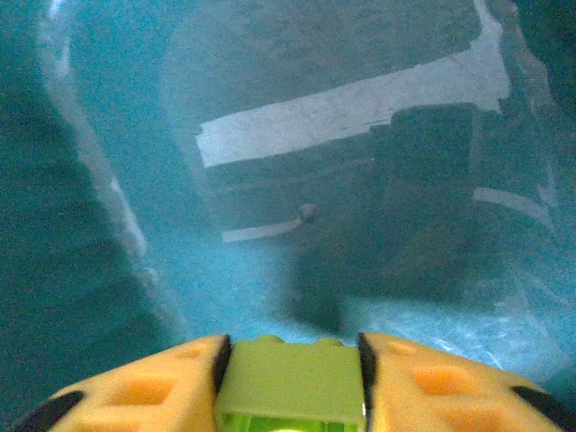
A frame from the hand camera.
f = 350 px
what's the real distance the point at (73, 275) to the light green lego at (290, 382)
Somewhere around 8.4 cm.
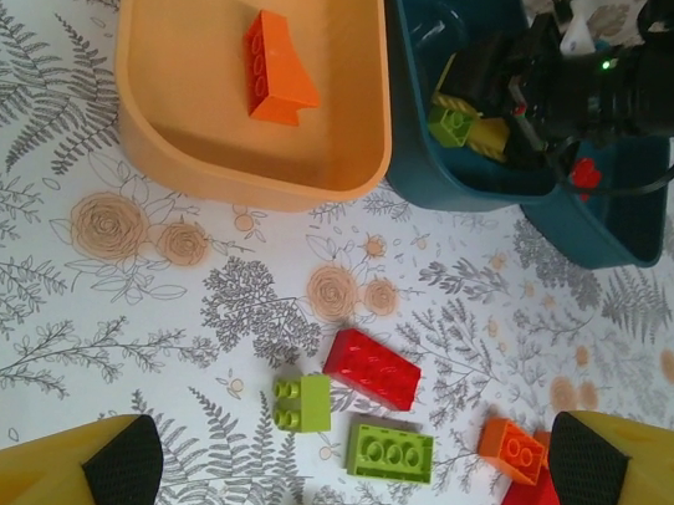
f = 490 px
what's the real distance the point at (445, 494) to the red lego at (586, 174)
Somewhere around 36.3 cm.
